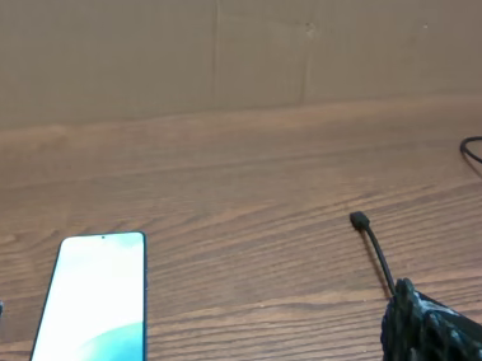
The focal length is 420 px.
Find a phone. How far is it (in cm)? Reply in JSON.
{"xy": [89, 340], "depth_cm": 27.7}
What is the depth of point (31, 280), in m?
0.337
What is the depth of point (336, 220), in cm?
40.2
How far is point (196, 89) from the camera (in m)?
0.626
